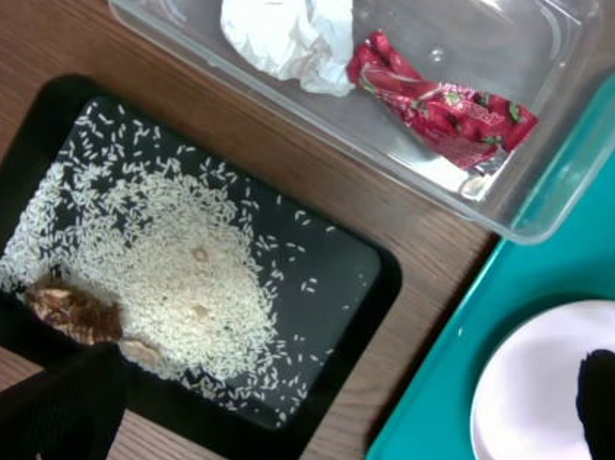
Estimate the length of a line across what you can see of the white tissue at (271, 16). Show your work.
Real size ≈ 8.4 cm
Endpoints: (221, 18), (351, 15)
Size in the image = sqrt((351 - 221)^2 + (18 - 15)^2) = 130 px
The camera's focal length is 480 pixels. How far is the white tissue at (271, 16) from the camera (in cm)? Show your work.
Distance = focal length * real size / size in the image = 480 * 8.4 / 130 = 31.0 cm
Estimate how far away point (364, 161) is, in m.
0.358
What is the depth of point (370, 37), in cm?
33.7
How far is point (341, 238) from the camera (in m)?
0.360
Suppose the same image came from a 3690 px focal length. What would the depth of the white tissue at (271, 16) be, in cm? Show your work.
Distance = focal length * real size / size in the image = 3690 * 8.4 / 130 = 238.4 cm
